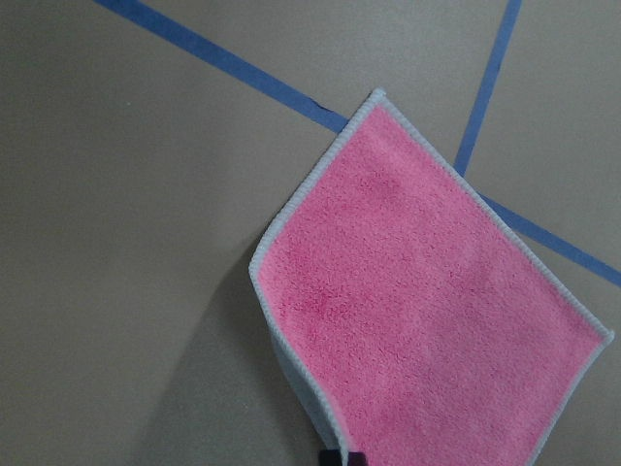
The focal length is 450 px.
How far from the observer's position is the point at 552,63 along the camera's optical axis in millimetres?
306

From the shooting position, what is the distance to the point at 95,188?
0.208 meters

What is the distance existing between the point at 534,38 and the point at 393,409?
0.842 ft

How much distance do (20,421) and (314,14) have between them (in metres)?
0.246

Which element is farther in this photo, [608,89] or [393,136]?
[608,89]

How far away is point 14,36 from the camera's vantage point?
7.64 inches

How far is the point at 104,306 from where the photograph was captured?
8.34 inches

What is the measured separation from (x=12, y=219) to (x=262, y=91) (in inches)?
5.17

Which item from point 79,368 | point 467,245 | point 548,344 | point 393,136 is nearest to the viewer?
point 79,368

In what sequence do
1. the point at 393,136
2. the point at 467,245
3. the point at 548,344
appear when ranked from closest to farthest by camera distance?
the point at 393,136 → the point at 467,245 → the point at 548,344

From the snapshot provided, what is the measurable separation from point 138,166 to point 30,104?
5.1 cm

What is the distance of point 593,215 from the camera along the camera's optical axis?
0.326 meters

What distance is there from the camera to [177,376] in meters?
0.225

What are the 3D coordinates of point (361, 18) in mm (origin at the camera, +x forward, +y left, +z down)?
(253, -29, -122)

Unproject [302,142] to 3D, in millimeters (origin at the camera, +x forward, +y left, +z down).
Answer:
(244, 4, -50)

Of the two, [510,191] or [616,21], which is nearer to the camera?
[510,191]

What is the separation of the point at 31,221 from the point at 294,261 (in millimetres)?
125

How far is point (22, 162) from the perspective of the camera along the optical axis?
0.198 metres

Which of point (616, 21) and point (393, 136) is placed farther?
point (616, 21)

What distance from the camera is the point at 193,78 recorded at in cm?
22.2

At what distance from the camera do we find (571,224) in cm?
31.9

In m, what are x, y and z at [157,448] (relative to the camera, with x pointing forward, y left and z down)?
(0.223, 0.076, 0.106)
